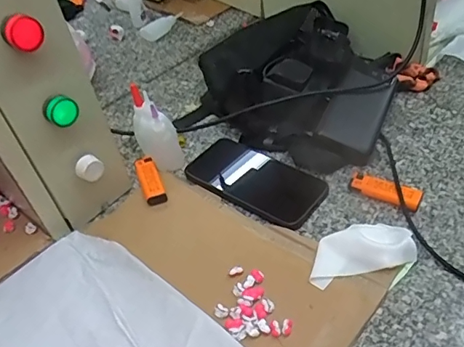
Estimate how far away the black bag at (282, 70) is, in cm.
65.7
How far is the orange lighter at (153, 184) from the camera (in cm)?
55.9
